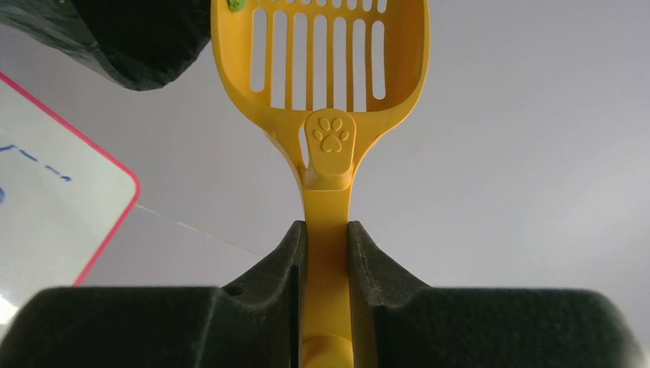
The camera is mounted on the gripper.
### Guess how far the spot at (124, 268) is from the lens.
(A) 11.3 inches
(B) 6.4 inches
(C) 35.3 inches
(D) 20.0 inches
(D)

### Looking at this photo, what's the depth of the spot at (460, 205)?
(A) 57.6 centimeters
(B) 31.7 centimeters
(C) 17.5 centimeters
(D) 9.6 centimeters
(A)

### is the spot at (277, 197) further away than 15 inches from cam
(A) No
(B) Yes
(B)

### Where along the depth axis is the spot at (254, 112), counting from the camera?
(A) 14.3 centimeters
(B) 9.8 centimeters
(A)

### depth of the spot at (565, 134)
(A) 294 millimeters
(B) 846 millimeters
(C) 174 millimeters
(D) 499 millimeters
(D)

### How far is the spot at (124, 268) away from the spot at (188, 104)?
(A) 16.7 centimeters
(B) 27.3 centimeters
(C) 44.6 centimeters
(B)

